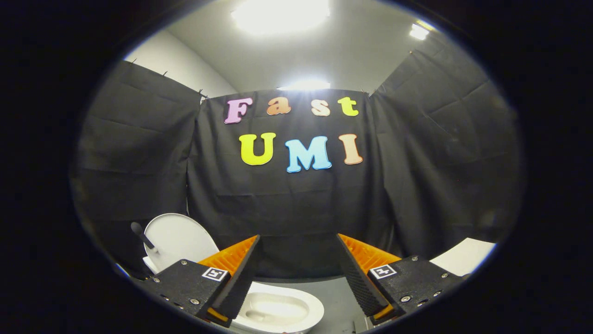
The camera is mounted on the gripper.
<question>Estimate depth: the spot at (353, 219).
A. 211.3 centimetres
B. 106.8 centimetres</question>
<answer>B.</answer>
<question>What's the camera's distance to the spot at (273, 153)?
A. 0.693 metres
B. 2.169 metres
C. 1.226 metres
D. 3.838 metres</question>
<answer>C.</answer>
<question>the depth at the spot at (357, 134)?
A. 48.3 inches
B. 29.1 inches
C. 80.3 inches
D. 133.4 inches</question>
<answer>A.</answer>
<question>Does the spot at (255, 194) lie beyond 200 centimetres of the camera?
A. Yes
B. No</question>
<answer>B.</answer>
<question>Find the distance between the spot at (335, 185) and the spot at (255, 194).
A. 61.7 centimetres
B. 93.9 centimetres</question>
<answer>A.</answer>
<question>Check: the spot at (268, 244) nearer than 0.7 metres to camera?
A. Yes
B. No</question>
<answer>B.</answer>
